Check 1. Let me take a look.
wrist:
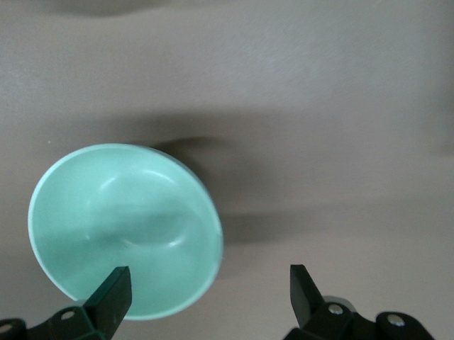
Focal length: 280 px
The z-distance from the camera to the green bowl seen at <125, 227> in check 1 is 10 inches.
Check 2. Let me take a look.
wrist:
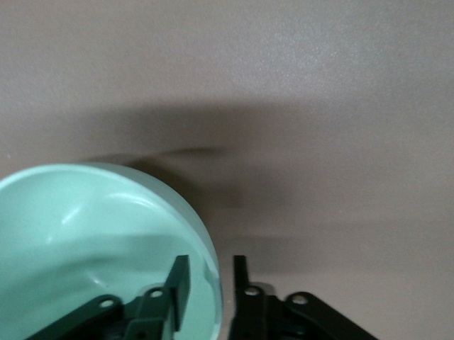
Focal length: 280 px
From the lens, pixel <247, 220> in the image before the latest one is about 10 inches away.
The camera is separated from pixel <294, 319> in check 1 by 11 inches.
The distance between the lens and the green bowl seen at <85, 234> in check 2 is 7 inches.
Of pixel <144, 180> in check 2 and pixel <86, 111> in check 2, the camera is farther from pixel <86, 111> in check 2.
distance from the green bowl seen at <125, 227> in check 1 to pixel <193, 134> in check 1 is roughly 4 inches
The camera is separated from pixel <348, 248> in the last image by 7 inches.
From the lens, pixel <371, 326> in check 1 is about 4 inches away.
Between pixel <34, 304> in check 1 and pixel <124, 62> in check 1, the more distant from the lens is pixel <34, 304> in check 1.
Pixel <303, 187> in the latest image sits 7 inches from the camera.
